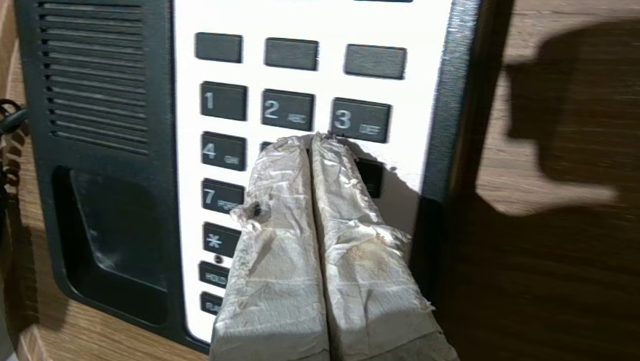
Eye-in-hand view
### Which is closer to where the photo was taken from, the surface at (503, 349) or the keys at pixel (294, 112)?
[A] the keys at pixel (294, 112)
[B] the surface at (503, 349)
A

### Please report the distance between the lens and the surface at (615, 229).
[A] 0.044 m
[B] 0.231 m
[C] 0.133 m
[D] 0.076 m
C

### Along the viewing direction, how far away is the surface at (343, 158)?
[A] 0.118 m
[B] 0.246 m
A

